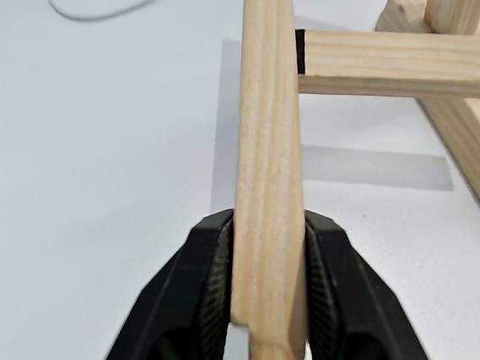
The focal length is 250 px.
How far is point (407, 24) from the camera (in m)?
0.165
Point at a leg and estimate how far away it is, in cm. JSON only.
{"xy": [270, 152], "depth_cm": 8.9}
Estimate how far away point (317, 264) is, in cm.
6.7
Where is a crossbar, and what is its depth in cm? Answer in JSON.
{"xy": [404, 62], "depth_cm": 11.6}
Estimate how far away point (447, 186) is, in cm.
16.0
